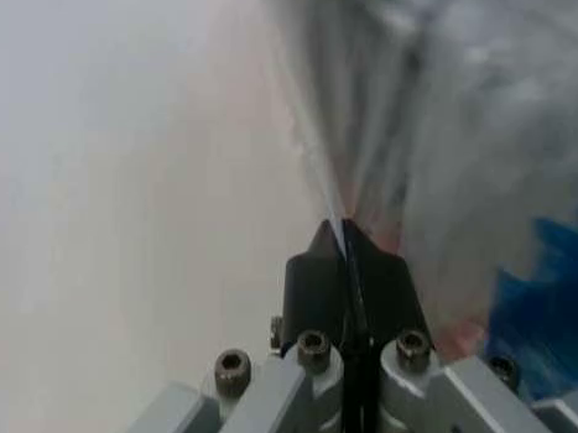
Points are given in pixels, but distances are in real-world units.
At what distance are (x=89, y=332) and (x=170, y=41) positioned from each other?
0.909 ft

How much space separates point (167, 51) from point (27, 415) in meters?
0.40

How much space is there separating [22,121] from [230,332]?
11.01 inches

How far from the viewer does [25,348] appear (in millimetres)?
478

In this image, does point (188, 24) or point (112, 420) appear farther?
point (112, 420)

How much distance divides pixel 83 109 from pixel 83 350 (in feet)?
0.74

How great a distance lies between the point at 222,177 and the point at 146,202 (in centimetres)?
8.4

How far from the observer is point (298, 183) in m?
0.46

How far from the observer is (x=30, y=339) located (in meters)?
0.48

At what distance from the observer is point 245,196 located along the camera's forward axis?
1.489 feet

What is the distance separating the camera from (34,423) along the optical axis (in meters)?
0.52

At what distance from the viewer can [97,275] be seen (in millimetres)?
461

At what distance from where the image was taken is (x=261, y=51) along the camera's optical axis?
0.41 meters

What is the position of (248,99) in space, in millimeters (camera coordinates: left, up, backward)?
(42, 90, -421)

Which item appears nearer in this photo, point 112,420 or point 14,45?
point 14,45

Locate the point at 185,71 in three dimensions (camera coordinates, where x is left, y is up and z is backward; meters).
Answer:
(0.102, 0.107, -0.404)

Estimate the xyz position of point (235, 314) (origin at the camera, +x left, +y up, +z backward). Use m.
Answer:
(0.066, -0.093, -0.501)

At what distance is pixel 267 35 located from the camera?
0.40 metres

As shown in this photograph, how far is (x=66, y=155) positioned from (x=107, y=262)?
3.86 inches

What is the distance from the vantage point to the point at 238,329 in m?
0.51
